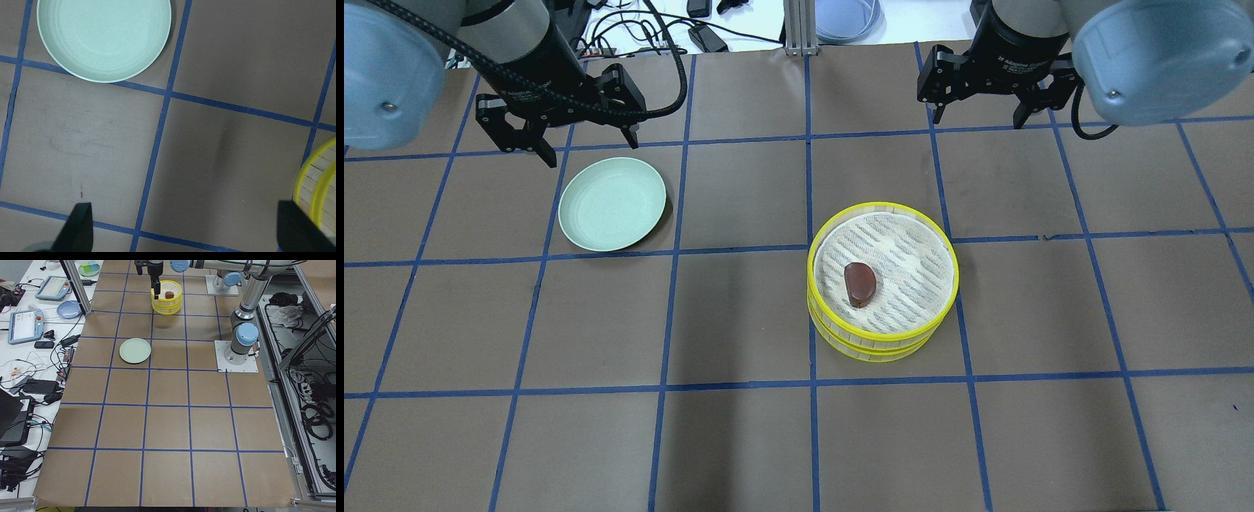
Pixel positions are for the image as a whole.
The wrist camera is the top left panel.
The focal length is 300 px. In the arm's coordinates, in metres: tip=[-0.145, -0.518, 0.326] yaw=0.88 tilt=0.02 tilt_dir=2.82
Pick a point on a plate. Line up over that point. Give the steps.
Plate: at (104, 13)
Where the gripper would land: (168, 118)
Offset right in the picture ≈ -0.099 m
Offset up in the picture ≈ 0.167 m
Picture right, in the arm's axes = (cos(yaw), sin(yaw)) = (cos(0.88), sin(0.88)) = (0.637, 0.771)
Picture up, in the arm's axes = (-sin(yaw), cos(yaw)) = (-0.771, 0.637)
Move = offset right * picture right + offset up * picture up = -0.099 * (0.637, 0.771) + 0.167 * (-0.771, 0.637) = (-0.192, 0.030) m
New position = tip + move = (-0.145, -0.518) + (-0.192, 0.030) = (-0.337, -0.488) m
Distance to move = sqrt((-0.192)^2 + 0.030^2) = 0.194 m
Lined up to begin with (within 0.02 m)? 0.194 >= 0.02, so no
